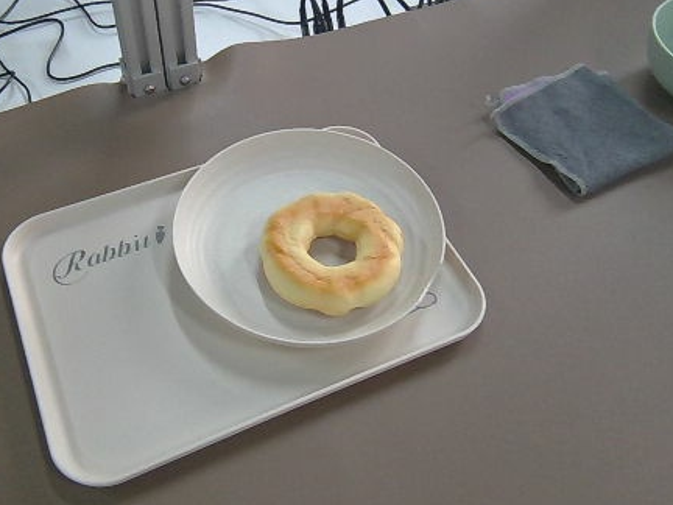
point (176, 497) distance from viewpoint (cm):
43.1
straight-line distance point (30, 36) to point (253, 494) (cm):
64.5
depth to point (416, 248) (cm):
53.6
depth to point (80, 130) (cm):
60.3
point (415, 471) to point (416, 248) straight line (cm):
16.2
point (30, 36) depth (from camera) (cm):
83.5
